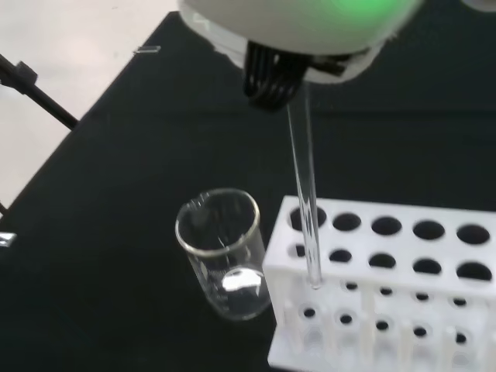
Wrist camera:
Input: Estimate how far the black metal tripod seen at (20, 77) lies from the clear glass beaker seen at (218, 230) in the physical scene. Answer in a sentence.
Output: The actual distance between the clear glass beaker seen at (218, 230) and the black metal tripod seen at (20, 77) is close to 17.3 inches.
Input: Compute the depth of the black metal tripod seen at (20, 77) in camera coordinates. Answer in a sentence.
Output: The black metal tripod seen at (20, 77) appears at a camera distance of 26.4 inches.
